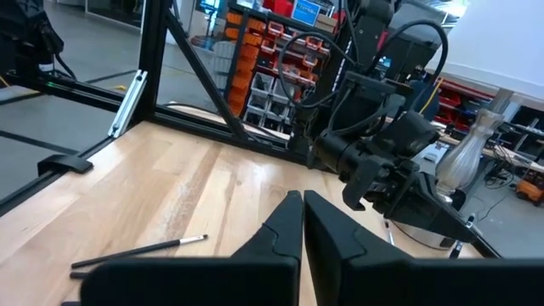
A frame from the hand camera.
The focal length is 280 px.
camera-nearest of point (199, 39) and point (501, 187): point (501, 187)
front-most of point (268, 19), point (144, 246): point (144, 246)
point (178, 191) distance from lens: 0.42 metres
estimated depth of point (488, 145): 2.36 metres
